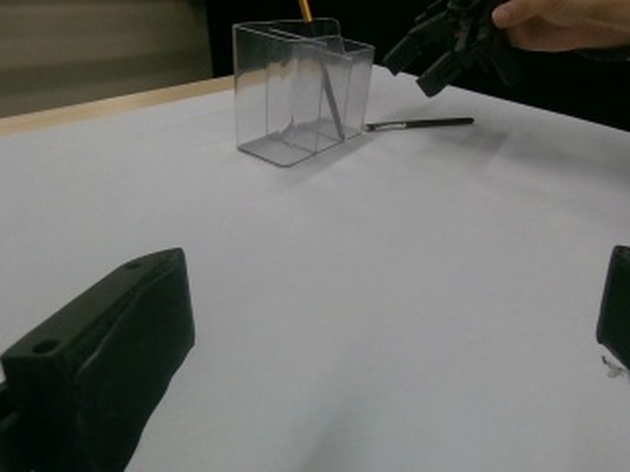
Between the spot at (455, 445) and the spot at (465, 242), what's closest to the camera?
[A] the spot at (455, 445)
[B] the spot at (465, 242)
[A] the spot at (455, 445)
Between the spot at (321, 48) and the spot at (300, 231), what's closest to the camera?
[A] the spot at (300, 231)
[B] the spot at (321, 48)
[A] the spot at (300, 231)
Between the spot at (48, 258) and the spot at (152, 54), what's closest to the camera?
[A] the spot at (152, 54)
[B] the spot at (48, 258)
[B] the spot at (48, 258)
Does the spot at (188, 236) lie beyond 19 inches of the camera?
[A] Yes
[B] No
[B] No
What's the straight distance from the spot at (321, 48) over to the spot at (188, 236)?
[A] 1.5 inches
[B] 15.2 inches
[C] 7.0 inches
[D] 3.2 inches
[C] 7.0 inches
Determine the distance from the spot at (152, 54) to the spot at (455, 445).
[A] 37.5 inches
[B] 111.8 inches
[C] 21.7 inches
[D] 64.7 inches
[D] 64.7 inches
